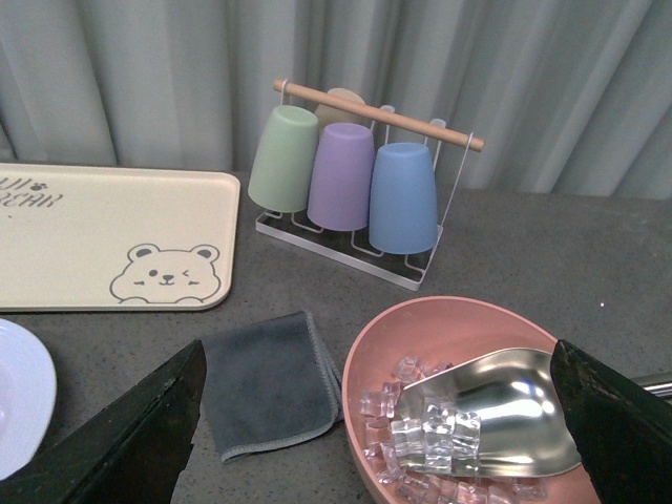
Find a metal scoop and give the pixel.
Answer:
504,410
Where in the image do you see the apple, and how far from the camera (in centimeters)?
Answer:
I can't answer that: there isn't an apple in the photo.
